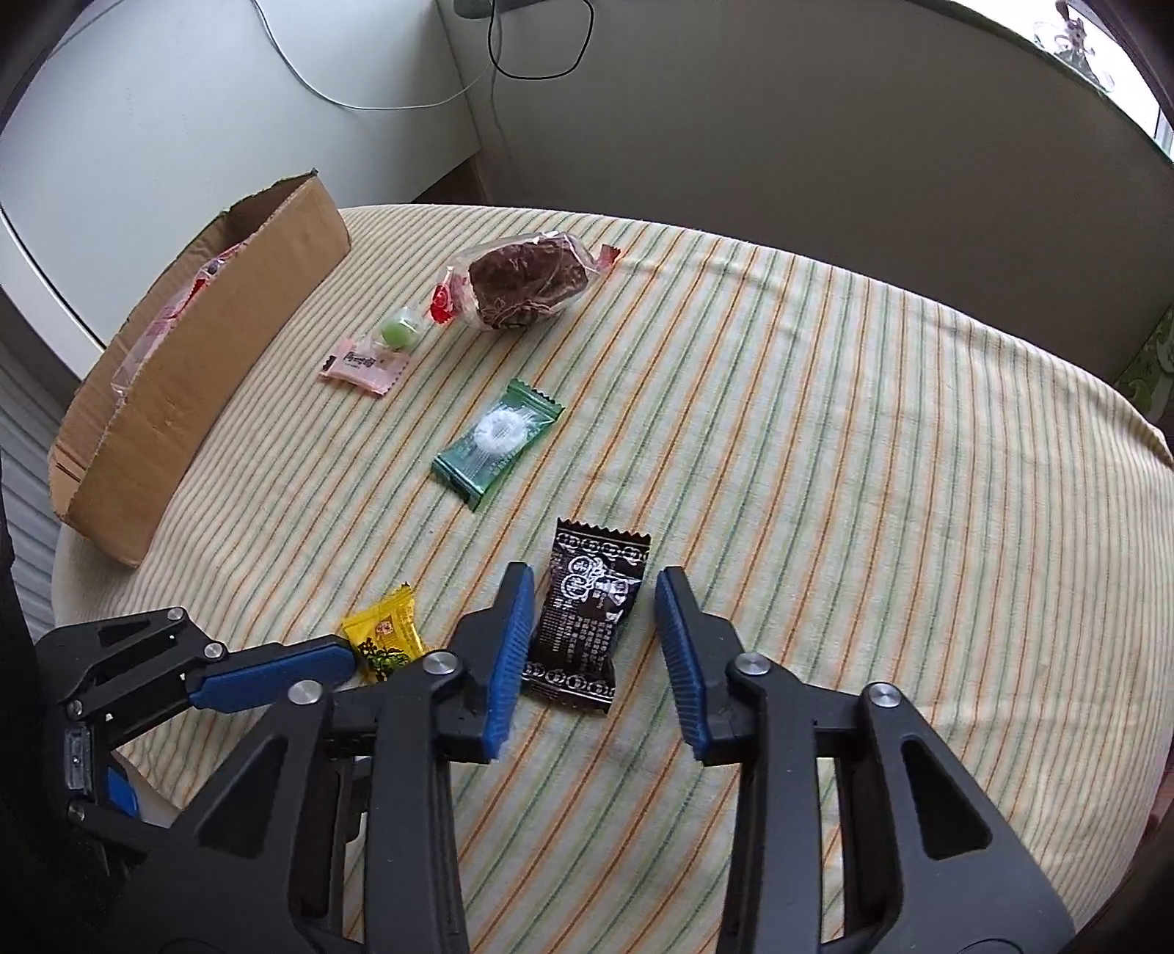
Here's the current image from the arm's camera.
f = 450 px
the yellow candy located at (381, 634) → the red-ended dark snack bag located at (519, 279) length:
13.4 centimeters.
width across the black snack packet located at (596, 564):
2.2 centimeters.
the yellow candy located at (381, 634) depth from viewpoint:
12.3 centimeters.
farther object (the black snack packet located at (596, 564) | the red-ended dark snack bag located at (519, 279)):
The red-ended dark snack bag.
